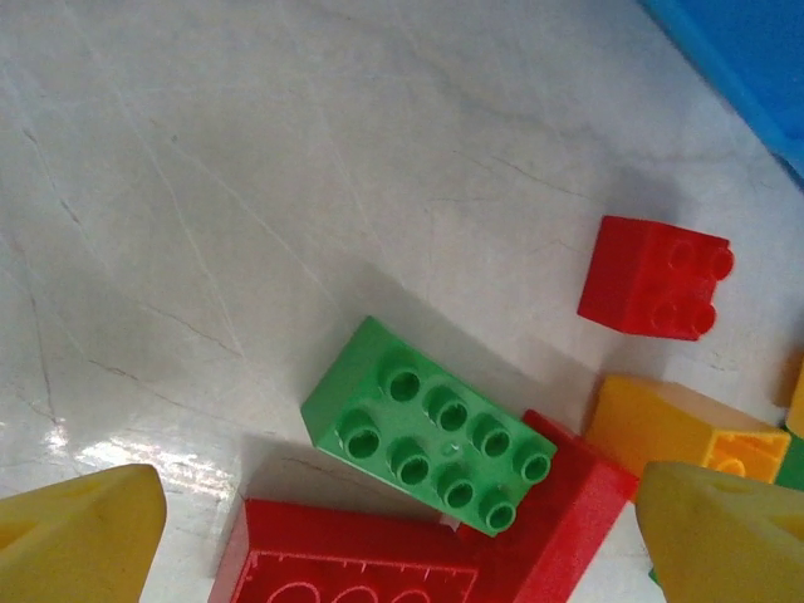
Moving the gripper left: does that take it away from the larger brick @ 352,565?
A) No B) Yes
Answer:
A
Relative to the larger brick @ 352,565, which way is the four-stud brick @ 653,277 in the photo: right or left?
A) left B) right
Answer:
B
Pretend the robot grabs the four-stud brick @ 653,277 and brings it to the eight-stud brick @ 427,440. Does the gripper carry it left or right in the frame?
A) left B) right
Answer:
A
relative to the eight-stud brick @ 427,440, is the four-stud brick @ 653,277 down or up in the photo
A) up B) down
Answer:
A
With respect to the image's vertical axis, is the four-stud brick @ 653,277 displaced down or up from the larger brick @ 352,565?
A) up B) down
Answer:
A
